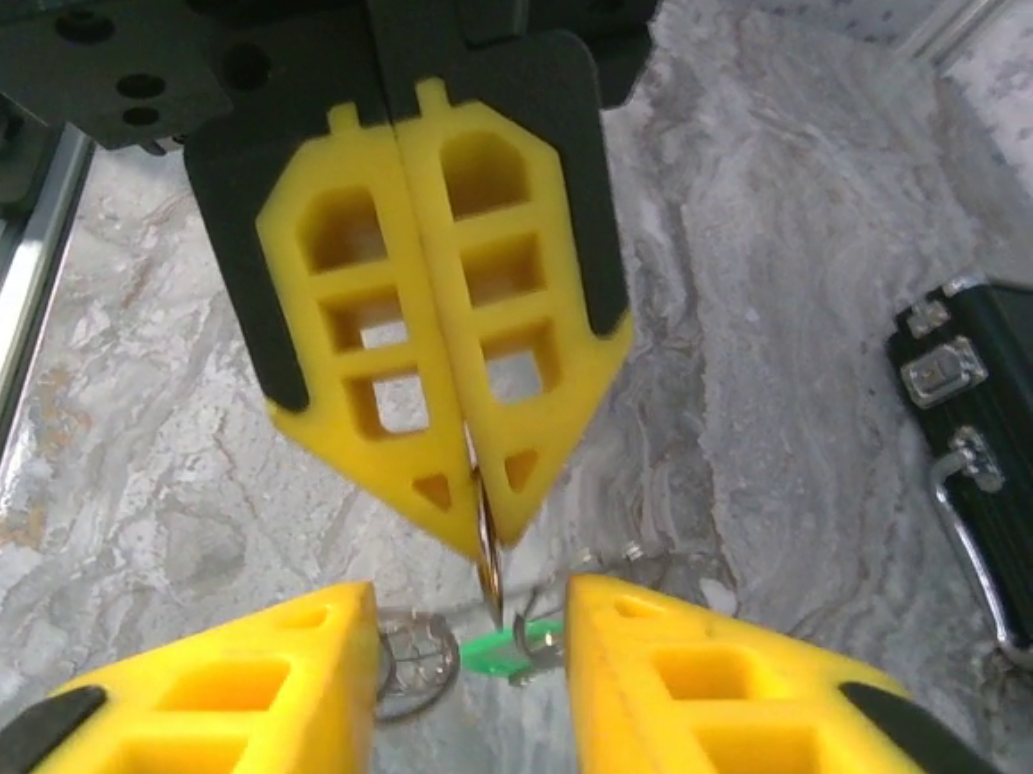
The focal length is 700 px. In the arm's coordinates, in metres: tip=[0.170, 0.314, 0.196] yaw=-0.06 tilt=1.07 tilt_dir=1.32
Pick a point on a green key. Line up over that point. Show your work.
Green key: pixel (507, 648)
Going straight down, the gripper lands at: (297, 738)
Error right in the picture ~ 0.074 m
Error up in the picture ~ 0.032 m
Picture right, in the arm's axes = (cos(yaw), sin(yaw)) = (cos(-0.06), sin(-0.06)) = (0.998, -0.060)
Picture up, in the arm's axes = (-sin(yaw), cos(yaw)) = (0.060, 0.998)
Move = error right * picture right + error up * picture up = 0.074 * (0.998, -0.060) + 0.032 * (0.060, 0.998) = (0.076, 0.027) m
Target = tip + move = (0.170, 0.314) + (0.076, 0.027) = (0.246, 0.341) m
Length of the move = sqrt(0.076**2 + 0.027**2) = 0.081 m
Lined up before the move (within 0.02 m)? 0.081 >= 0.02, so no
